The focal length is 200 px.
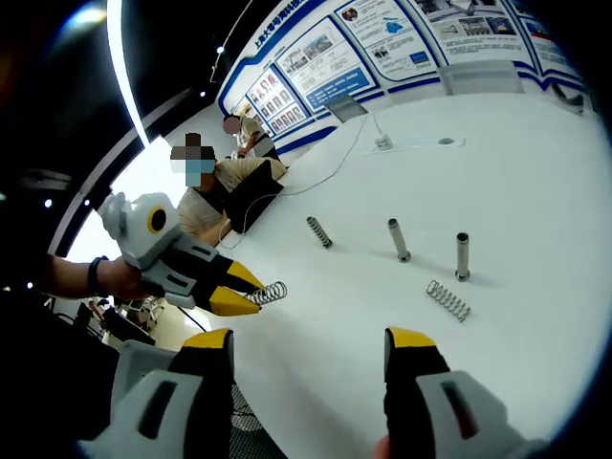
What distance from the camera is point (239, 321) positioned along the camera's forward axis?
30.2 centimetres

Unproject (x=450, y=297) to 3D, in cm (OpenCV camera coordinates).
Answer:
(13.1, 5.7, 14.7)

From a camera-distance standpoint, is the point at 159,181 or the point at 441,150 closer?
the point at 441,150

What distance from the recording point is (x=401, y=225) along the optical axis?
0.26 m

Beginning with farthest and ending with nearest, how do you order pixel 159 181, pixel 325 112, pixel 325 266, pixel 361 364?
1. pixel 159 181
2. pixel 325 112
3. pixel 325 266
4. pixel 361 364

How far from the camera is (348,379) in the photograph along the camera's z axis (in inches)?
6.04

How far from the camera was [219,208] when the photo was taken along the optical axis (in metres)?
0.79

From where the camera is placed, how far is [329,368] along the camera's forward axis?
172mm

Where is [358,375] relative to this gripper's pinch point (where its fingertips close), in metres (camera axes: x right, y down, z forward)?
(0.041, 0.068, 0.026)

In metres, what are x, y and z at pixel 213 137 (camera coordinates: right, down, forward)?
(-2.166, -2.239, 3.748)

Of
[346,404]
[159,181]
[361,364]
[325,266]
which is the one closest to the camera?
[346,404]

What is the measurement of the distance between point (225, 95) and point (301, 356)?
15.292 feet

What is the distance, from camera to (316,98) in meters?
2.29

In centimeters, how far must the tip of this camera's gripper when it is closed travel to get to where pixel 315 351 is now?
9.6

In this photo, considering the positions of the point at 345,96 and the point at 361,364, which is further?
the point at 345,96

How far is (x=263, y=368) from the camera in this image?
0.687 feet

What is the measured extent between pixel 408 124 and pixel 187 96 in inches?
178.05

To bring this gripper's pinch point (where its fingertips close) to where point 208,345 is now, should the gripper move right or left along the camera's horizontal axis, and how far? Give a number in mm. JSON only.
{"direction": "left", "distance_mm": 54}

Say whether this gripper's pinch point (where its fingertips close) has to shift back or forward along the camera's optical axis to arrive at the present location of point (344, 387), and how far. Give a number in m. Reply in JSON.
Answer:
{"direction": "forward", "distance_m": 0.023}

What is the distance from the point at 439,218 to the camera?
228 mm

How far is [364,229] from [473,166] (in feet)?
0.76

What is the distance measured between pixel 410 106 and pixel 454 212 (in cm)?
78.0

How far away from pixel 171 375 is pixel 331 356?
16.8 cm

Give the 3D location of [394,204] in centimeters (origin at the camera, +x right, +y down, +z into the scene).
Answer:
(13.6, -5.3, 30.3)

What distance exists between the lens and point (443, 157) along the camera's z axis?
31.1 cm

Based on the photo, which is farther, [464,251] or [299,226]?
[299,226]

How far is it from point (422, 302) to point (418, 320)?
2.0 centimetres
